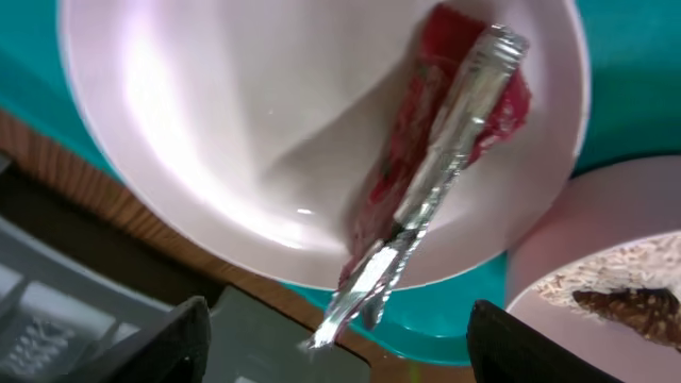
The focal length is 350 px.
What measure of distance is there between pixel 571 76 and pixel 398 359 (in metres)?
0.267

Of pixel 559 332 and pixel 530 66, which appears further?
pixel 559 332

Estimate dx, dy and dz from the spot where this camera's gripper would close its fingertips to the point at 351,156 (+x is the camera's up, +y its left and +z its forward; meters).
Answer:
(0.050, -0.007, 0.063)

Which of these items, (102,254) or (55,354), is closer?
(55,354)

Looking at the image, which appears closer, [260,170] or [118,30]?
[118,30]

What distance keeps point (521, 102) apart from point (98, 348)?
0.250 meters

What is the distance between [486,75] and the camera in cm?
9.9

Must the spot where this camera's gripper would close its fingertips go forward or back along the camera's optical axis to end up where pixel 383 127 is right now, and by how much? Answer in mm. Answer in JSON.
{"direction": "forward", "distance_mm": 50}

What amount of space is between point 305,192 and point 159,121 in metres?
0.074

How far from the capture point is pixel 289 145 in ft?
0.521

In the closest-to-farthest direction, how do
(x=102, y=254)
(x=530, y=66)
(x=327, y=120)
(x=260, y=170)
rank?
(x=530, y=66)
(x=327, y=120)
(x=260, y=170)
(x=102, y=254)

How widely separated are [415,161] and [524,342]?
65 millimetres

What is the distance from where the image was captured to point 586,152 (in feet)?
0.450

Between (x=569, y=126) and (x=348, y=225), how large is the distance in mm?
110

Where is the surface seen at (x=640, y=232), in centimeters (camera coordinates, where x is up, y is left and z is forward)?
(-1.3, -9.2, 10.4)

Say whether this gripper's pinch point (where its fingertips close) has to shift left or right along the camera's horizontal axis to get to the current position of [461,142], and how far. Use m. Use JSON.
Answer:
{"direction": "right", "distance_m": 0.038}

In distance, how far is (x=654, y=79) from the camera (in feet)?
0.382

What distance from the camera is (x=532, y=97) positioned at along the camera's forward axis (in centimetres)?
12.2

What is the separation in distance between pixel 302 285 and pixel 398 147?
0.358ft

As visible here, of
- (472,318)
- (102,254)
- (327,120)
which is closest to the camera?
(472,318)

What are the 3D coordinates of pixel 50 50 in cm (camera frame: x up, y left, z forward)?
(6.2, 12.7, 15.1)

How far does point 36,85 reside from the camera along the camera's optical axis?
0.519ft

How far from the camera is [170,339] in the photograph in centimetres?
7.4

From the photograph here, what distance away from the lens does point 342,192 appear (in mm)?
172

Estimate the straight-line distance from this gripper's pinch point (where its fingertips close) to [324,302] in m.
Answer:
0.136

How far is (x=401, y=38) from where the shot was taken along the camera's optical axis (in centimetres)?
11.9

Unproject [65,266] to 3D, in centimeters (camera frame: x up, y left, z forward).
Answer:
(-4.5, 15.8, 19.9)
